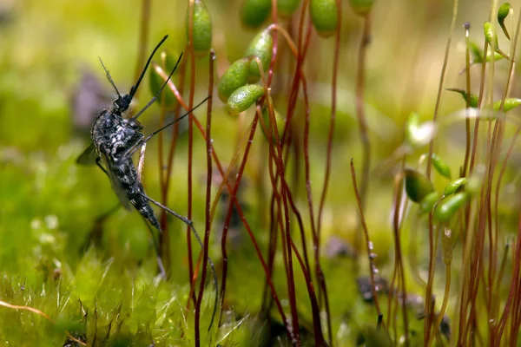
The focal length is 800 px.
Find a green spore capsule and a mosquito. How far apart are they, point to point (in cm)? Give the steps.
Green spore capsule: at (260, 52), depth ≈ 3.6 cm
Mosquito: at (121, 152), depth ≈ 3.6 cm
Gap in the image plane ≈ 0.8 cm
Depth gap = 3.6 − 3.6 = 0.0 cm
Straight-line distance = √(gap in the image plane² + depth gap²) = √(0.8² + 0.0²) = 0.8 cm
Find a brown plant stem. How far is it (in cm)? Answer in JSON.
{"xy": [208, 190], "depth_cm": 3.6}
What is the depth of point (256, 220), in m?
0.05
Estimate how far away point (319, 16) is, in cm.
3.7
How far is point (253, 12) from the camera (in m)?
0.04
